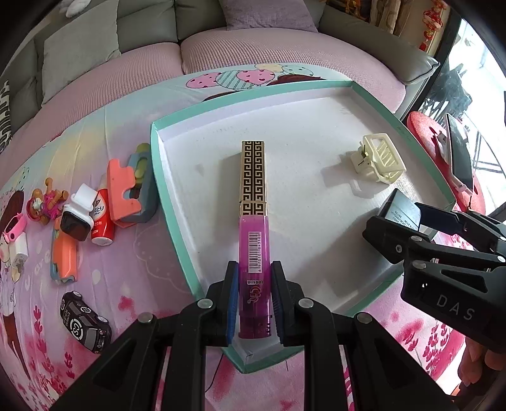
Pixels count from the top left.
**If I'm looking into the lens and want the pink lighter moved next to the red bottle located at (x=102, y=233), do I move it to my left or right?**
right

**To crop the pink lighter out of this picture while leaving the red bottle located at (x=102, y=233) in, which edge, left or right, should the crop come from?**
right

